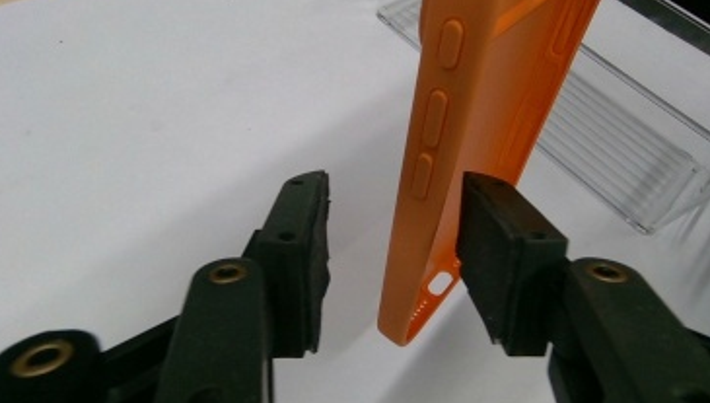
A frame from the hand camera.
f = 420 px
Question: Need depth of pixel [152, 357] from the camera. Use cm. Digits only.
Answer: 6.7

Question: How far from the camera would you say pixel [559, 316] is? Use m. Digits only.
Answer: 0.075

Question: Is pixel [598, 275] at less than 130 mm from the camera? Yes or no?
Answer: Yes.

